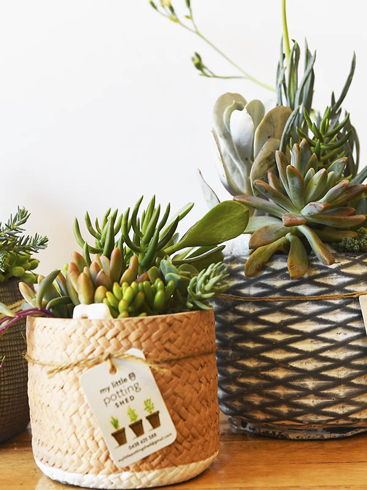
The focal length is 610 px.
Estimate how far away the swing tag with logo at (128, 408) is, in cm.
61.8
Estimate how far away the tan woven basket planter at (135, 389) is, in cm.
63.8
